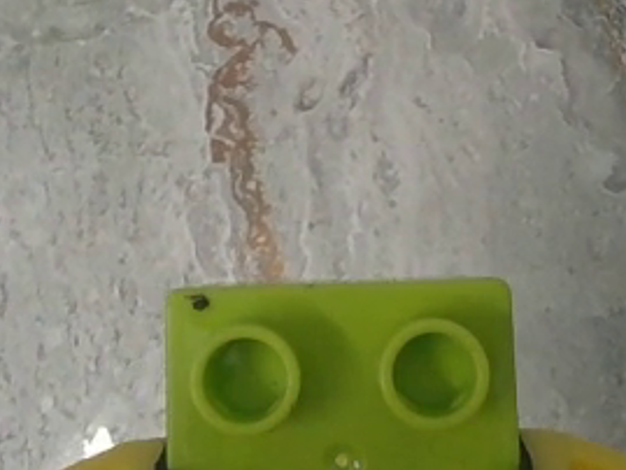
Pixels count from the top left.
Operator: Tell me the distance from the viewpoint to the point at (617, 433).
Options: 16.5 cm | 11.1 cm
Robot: 16.5 cm
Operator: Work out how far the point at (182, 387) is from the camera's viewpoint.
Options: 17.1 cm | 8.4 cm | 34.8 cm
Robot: 8.4 cm
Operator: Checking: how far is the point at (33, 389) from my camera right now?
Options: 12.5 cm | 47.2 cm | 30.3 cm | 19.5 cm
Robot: 19.5 cm
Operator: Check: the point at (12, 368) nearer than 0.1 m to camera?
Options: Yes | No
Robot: No
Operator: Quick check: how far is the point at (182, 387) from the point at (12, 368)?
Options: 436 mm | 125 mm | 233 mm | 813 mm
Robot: 125 mm
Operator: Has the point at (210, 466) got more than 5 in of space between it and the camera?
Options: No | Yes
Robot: No
